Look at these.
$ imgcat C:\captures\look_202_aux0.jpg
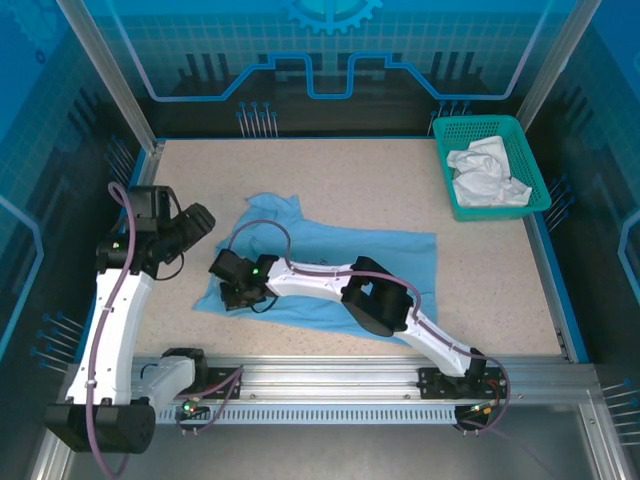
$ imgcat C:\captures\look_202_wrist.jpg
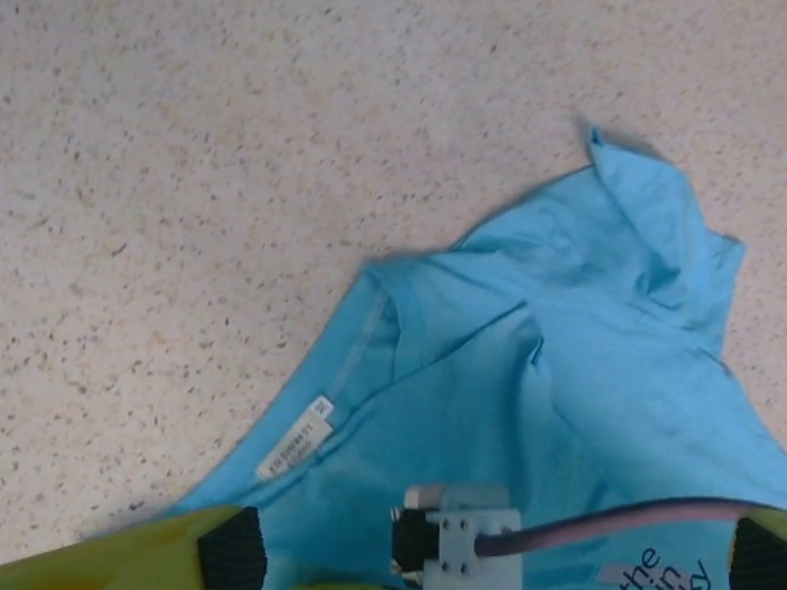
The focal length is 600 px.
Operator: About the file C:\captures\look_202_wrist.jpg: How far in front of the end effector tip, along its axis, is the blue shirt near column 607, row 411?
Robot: 9.6 in
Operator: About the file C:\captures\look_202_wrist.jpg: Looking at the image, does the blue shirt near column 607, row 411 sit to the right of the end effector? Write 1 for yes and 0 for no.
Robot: 1
